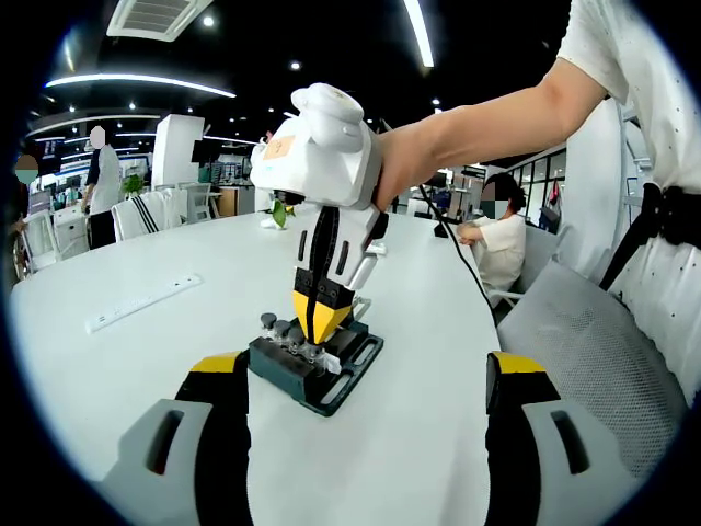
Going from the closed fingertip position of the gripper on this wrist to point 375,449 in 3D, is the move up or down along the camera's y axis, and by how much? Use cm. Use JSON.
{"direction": "down", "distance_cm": 11.7}

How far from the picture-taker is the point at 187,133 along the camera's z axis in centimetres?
357.0

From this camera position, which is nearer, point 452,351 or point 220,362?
point 220,362

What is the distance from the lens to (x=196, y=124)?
3693 millimetres

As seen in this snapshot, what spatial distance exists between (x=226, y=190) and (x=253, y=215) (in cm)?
344.1

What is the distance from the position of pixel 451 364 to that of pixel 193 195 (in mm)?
1248

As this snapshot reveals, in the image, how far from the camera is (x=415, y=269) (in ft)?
2.125

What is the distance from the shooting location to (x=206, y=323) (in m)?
0.287

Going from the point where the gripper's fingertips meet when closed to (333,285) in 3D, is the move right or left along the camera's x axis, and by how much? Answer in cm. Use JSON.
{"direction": "left", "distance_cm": 2.6}

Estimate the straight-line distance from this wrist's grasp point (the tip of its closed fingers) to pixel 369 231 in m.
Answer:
0.096

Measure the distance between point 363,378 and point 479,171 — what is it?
5.682m

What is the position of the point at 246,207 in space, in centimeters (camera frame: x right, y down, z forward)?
(-233.0, -100.4, 418.4)

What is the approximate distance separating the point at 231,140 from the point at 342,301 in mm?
6428

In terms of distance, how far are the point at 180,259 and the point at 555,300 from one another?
83.6cm

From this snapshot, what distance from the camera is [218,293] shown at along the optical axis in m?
0.380

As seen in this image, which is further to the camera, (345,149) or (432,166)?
(432,166)

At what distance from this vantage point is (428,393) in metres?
0.229

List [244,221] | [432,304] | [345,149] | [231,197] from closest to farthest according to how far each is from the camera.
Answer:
1. [345,149]
2. [432,304]
3. [244,221]
4. [231,197]

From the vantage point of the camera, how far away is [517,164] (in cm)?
420.8

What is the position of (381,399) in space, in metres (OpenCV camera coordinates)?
(0.022, 0.157, 0.219)

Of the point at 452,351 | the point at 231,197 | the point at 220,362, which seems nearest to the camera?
the point at 220,362

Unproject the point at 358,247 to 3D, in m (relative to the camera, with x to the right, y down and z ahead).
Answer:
(-0.003, -0.008, 0.171)

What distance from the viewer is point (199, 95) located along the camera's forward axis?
283.6 centimetres

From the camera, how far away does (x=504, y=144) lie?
161 millimetres

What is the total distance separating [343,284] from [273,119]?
590.8 cm

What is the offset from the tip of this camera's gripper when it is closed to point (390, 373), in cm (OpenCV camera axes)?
(3.2, 8.6, 14.6)

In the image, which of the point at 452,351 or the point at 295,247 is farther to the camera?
the point at 295,247
